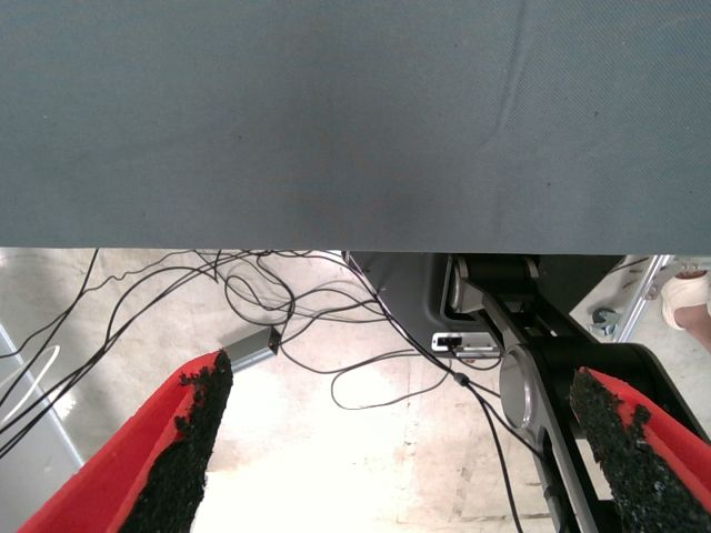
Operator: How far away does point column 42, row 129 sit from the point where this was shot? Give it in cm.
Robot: 20 cm
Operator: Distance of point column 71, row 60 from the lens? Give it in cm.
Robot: 19 cm
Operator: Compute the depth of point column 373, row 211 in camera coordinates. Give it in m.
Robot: 0.23 m
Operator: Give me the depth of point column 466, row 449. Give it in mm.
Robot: 1728 mm
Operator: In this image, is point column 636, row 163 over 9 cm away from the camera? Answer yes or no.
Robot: yes
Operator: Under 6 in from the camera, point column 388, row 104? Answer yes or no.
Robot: no
